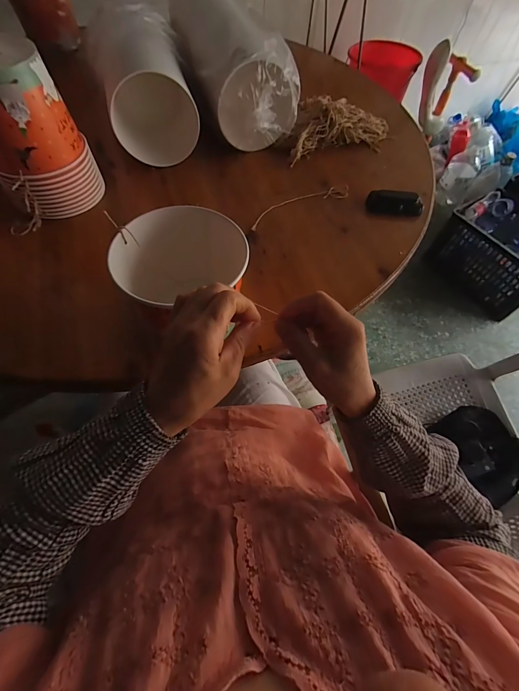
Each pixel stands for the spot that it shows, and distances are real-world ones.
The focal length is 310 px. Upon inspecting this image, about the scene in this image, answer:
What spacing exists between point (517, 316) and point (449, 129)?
3.829 feet

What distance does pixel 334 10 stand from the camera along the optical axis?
4.230ft

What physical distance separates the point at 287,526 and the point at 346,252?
0.459m

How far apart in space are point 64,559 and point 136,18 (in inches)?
36.14

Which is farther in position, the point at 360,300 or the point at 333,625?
the point at 360,300

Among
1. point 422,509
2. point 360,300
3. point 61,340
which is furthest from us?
point 360,300

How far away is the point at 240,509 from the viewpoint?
31.1cm

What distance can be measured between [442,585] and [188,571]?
19.3cm

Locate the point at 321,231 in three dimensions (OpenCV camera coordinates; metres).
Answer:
(0.119, -0.218, 0.589)

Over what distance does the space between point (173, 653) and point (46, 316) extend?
1.515 ft

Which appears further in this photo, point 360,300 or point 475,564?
point 360,300

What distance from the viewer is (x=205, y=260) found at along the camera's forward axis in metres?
0.424

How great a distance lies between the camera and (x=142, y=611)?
216mm

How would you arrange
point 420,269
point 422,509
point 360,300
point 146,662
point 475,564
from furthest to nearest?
point 420,269 → point 360,300 → point 422,509 → point 475,564 → point 146,662

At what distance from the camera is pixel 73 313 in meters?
0.482

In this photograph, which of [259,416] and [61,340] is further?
[259,416]

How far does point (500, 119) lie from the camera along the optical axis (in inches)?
75.87

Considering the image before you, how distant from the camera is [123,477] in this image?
0.780 feet

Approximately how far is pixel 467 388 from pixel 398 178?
563mm

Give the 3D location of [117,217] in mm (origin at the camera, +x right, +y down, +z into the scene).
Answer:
(-276, -250, 601)

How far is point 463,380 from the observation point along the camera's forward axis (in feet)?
2.714

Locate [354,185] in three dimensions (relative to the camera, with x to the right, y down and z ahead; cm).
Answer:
(20.2, -34.1, 65.4)

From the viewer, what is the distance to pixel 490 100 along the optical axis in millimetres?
2001
